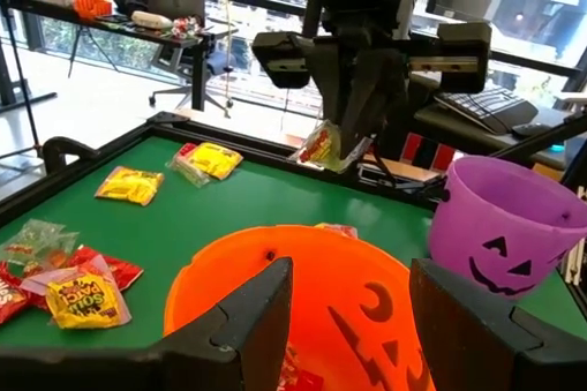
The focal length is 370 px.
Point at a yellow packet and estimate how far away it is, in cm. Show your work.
Pixel: (130, 185)
Endpoints: (105, 180), (156, 190)
Apparent span = √((156 - 105)² + (190 - 180)²) = 52 px
True span ≈ 7.6 cm
Depth = focal length · true span / apparent span = 370 · 7.6 / 52 = 54.1 cm
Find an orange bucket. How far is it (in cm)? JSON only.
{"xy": [353, 339], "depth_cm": 31.9}
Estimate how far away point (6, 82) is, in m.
2.463
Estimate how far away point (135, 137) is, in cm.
64.9
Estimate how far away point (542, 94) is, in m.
3.184
